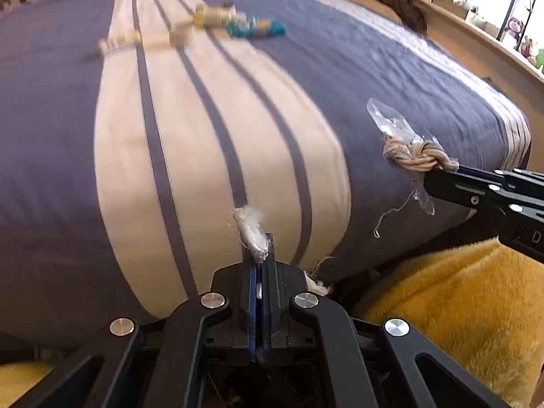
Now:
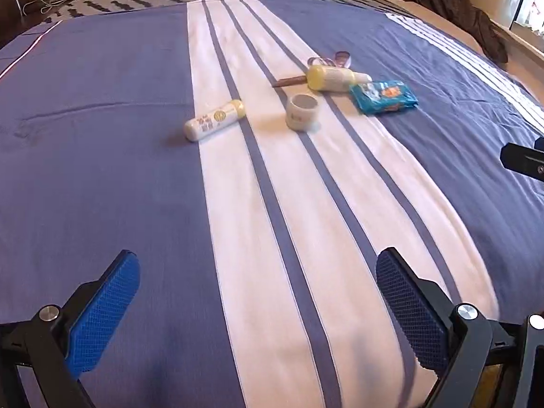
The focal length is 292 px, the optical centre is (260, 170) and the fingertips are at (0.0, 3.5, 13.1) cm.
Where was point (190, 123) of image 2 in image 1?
[99, 43]
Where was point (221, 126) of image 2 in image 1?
[121, 46]
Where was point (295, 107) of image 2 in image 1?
[174, 31]
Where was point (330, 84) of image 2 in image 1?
[209, 20]
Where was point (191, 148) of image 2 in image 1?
[99, 61]
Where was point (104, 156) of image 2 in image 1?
[39, 72]
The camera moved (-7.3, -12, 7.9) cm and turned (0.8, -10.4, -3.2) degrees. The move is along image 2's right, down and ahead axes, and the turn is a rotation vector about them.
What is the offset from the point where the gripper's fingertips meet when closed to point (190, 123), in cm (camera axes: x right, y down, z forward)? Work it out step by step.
Same point in image 1: (99, 43)
Lens distortion: too large to triangulate
Depth by eye ≈ 25.3 cm
Right of the camera ≈ -6.2 cm
Down from the camera ≈ -4.2 cm
From the fingertips = (right, down, depth) − fingertips = (-6.2, -4.2, 25.3) − (0.0, 3.5, 13.1) = (-6.2, -7.7, 12.2) cm
Is that point where the fingertips would close? no
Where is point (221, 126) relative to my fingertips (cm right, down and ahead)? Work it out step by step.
Same point in image 1: (121, 46)
Lens distortion: too large to triangulate
Depth by eye ≈ 27.4 cm
Right of the camera = (x − centre x) × depth ÷ focal length = (221 − 260) × 27.4 ÷ 292 = -3.7 cm
Down from the camera = (y − centre y) × depth ÷ focal length = (126 − 170) × 27.4 ÷ 292 = -4.1 cm
From the fingertips = (right, down, depth) − fingertips = (-3.7, -4.1, 27.4) − (0.0, 3.5, 13.1) = (-3.7, -7.6, 14.3) cm
Is that point where the fingertips would close? no
